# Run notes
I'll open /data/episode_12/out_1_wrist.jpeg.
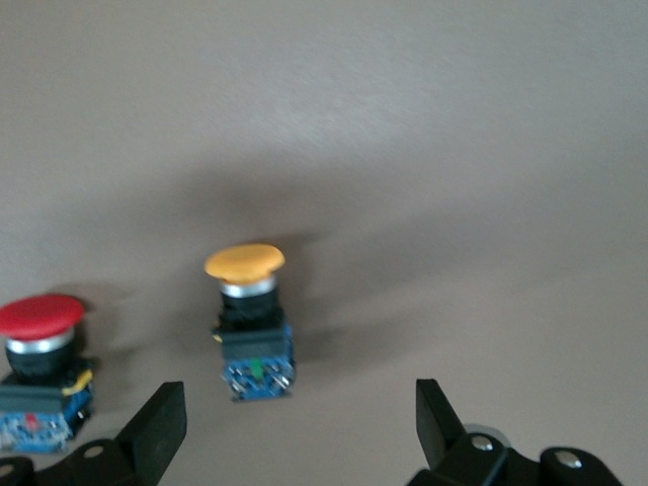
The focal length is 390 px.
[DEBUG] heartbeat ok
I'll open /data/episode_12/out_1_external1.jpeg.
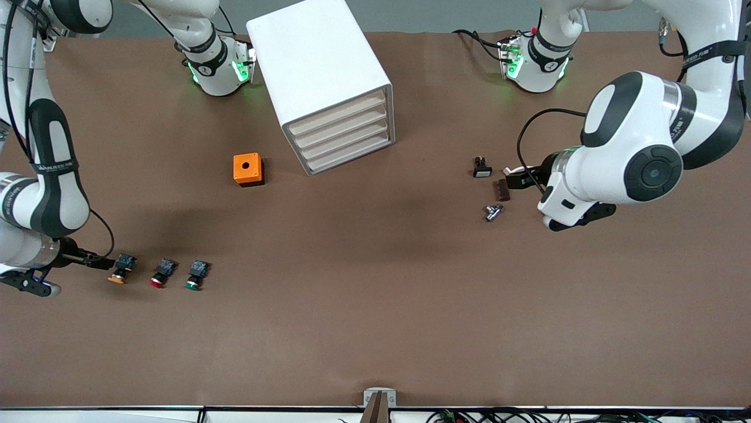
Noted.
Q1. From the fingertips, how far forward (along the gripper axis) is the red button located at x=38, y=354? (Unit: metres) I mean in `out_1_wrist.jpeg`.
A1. about 0.034 m

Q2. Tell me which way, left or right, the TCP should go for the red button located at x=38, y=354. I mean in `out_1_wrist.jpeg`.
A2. left

